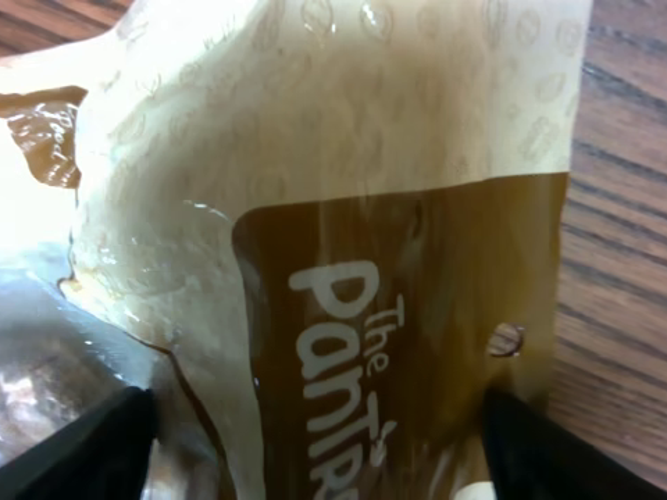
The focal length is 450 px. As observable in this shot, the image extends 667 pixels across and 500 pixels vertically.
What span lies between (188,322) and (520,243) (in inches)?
2.58

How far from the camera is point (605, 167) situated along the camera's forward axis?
8.4 centimetres

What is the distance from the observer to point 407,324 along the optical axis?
8.5cm

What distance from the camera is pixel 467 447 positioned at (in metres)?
0.094

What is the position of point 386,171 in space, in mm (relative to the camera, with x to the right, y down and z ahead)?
(9, -14, 80)

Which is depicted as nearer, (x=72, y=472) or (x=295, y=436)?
(x=72, y=472)

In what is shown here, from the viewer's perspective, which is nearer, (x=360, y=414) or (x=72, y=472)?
(x=72, y=472)

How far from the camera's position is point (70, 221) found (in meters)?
0.092

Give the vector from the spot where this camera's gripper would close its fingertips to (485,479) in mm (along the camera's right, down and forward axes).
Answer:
(35, 15, 2)

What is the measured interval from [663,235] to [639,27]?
38mm

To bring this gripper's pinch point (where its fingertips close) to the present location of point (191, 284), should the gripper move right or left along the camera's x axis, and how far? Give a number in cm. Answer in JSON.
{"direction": "left", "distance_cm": 2.4}

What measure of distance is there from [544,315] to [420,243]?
3.1cm

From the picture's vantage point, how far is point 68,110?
0.090 meters

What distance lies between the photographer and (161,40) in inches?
3.38

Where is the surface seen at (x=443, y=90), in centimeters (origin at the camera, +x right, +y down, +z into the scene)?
(2.0, -2.9, 8.1)

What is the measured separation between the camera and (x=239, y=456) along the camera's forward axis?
0.088 metres

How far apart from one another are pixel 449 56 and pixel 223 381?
2.88 inches

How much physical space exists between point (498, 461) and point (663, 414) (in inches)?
1.43

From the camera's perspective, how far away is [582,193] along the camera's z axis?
0.086 meters

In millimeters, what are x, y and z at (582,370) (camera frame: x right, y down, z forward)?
(51, 25, 93)

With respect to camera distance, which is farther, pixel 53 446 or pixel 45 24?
pixel 45 24

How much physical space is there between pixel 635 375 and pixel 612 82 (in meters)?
0.057

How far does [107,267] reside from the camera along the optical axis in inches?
3.48

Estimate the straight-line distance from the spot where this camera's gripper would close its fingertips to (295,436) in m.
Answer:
0.011
